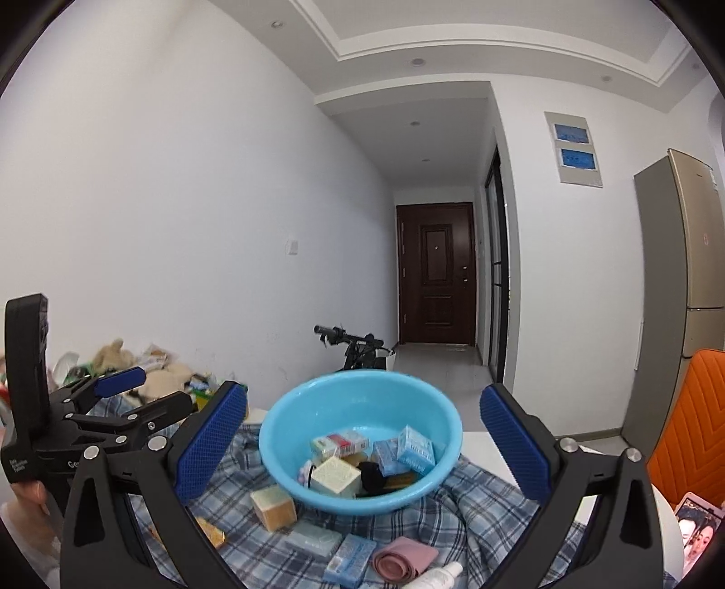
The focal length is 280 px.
> How far away from the viewer does the spot at pixel <286, 530> sit? Measure in meters. Digits only.
0.29
> Roughly how much farther back than the spot at pixel <250, 397> is the spot at pixel <299, 361>? Measure in meters. Digits only.
0.44
> Is distance camera to the spot at pixel <233, 209> smaller than 0.53 metres?
No
